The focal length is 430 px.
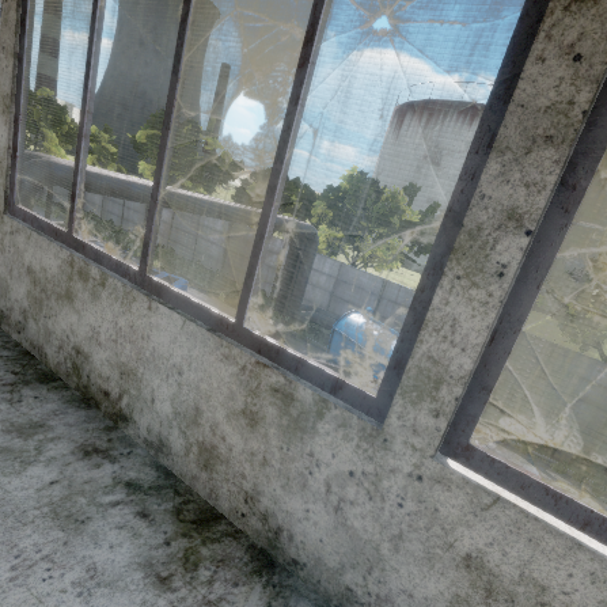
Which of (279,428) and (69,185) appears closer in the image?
(279,428)

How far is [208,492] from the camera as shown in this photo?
6.67ft

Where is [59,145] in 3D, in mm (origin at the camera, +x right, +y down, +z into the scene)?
(-20406, -12836, 39071)

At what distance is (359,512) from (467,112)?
301ft

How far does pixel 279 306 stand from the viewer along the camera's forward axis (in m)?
21.1

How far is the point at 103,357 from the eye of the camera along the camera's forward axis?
250 centimetres

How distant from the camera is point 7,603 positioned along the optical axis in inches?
52.6

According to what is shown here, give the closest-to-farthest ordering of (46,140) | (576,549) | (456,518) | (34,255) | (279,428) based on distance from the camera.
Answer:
(576,549), (456,518), (279,428), (34,255), (46,140)

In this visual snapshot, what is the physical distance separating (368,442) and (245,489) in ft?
2.31

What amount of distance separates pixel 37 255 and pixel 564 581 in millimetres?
3192

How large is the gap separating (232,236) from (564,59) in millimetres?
28780

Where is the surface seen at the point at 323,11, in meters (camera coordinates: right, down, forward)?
(0.08, -1.02, 1.68)

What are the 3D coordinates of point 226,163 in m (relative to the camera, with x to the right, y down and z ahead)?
(-6.00, -10.66, 35.94)

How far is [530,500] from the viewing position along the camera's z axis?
125 cm

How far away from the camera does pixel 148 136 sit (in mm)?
33309

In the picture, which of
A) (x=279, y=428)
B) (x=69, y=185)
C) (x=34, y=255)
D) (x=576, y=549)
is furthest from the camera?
(x=69, y=185)

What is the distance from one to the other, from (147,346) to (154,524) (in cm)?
88

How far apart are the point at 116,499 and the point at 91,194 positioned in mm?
41322

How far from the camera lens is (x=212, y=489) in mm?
2016

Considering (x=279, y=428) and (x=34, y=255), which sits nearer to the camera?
(x=279, y=428)

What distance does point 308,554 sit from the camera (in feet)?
5.56

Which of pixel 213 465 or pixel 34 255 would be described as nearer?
pixel 213 465

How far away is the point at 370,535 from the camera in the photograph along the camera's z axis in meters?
1.53
